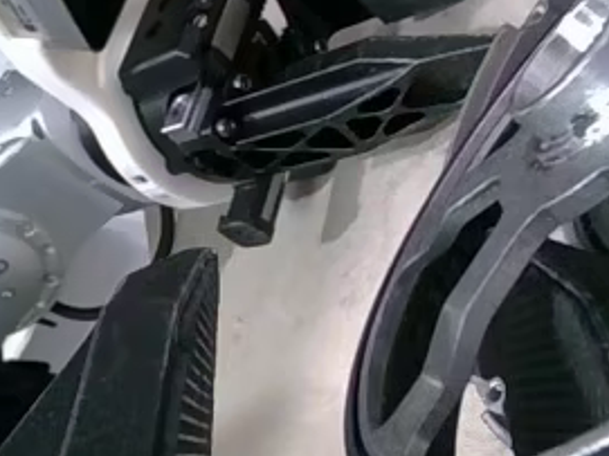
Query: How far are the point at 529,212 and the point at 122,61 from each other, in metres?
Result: I'd say 0.153 m.
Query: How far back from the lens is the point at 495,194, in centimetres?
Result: I'd say 8.5 cm.
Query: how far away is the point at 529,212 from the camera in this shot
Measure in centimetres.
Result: The point at 529,212 sits about 7.9 cm away.
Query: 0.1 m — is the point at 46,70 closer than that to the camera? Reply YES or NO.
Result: NO
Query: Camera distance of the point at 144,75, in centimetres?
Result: Roughly 20.9 cm from the viewpoint.
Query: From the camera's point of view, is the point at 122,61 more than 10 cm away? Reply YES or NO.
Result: YES
